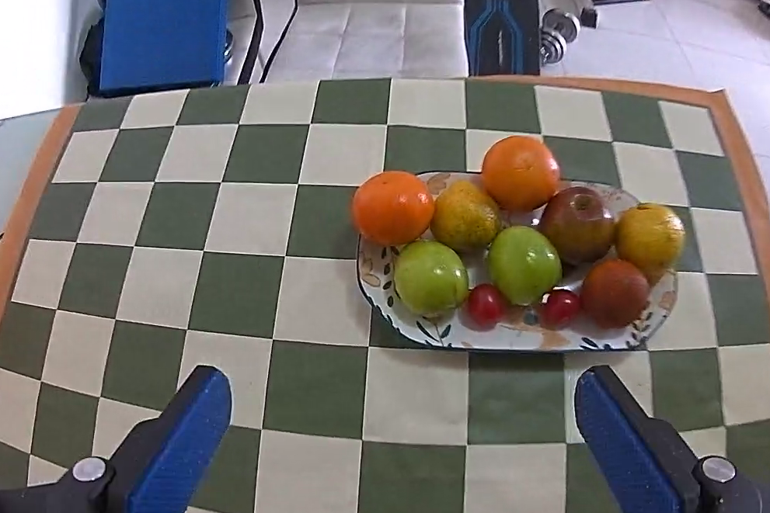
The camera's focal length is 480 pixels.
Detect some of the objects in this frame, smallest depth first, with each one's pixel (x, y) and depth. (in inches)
yellow fruit: [650, 237]; 13.2 in
green apple: [430, 279]; 13.3 in
green apple: [522, 262]; 13.5 in
orange fruit: [394, 208]; 13.7 in
dark red apple: [576, 221]; 13.9 in
small red fruit: [559, 307]; 13.9 in
small red fruit: [486, 304]; 13.9 in
yellow fruit: [465, 218]; 14.1 in
oval patterned plate: [520, 330]; 14.2 in
orange fruit: [520, 172]; 14.3 in

